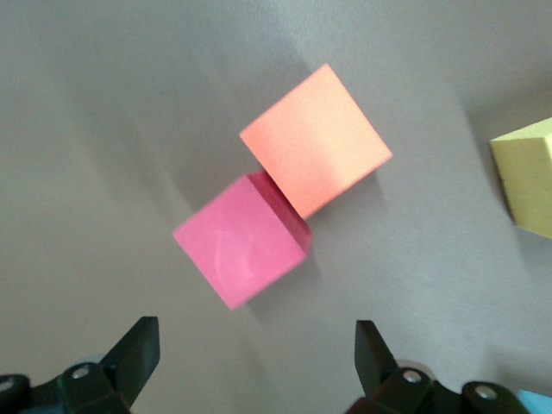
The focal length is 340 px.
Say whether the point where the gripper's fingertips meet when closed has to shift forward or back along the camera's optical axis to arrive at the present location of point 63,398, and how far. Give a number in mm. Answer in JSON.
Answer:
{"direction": "back", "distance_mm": 73}

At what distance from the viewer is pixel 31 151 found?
0.269 m

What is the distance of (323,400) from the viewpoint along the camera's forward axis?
27.1 centimetres

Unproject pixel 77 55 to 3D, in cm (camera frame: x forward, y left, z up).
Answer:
(25.1, 15.3, 11.8)

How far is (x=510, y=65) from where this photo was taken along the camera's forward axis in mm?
216

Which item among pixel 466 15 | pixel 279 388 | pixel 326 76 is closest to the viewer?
pixel 326 76

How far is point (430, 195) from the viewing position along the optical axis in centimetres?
23.6

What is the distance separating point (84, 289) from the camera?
283mm

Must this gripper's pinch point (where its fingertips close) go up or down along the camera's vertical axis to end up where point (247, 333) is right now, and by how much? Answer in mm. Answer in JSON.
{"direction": "down", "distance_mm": 37}

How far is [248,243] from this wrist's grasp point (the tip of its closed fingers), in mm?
54

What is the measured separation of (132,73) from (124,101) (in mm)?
21

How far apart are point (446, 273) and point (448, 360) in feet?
0.228

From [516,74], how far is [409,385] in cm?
21.7

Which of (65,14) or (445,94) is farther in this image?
(65,14)

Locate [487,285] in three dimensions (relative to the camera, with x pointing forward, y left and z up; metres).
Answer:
(0.240, -0.151, -0.054)

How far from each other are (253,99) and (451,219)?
0.166 metres

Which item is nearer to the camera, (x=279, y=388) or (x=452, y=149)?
(x=452, y=149)

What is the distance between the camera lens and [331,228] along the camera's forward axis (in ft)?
0.814

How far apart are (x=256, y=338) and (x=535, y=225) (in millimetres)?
211

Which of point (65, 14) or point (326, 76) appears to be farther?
point (65, 14)

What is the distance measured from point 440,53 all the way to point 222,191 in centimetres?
17.8

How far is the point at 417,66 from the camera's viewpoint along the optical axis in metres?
0.223

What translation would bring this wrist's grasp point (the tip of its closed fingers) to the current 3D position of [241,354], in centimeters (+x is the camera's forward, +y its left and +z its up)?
(10.9, 2.0, -5.6)

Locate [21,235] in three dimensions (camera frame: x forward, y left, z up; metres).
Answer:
(0.282, 0.218, -0.022)

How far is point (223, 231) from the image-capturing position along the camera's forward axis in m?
0.198

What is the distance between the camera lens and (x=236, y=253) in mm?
199

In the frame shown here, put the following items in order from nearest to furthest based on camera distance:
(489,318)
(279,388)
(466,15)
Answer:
(466,15), (489,318), (279,388)
